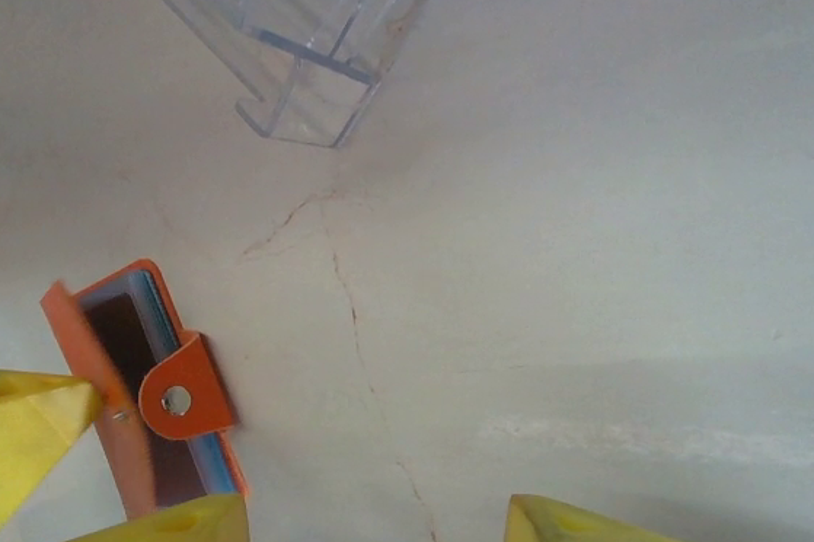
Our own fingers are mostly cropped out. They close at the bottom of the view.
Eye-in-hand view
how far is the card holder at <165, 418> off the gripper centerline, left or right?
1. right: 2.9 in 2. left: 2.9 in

2

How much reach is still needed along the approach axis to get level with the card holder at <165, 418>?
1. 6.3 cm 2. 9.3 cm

2

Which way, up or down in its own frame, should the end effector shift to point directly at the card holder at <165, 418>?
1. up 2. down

2

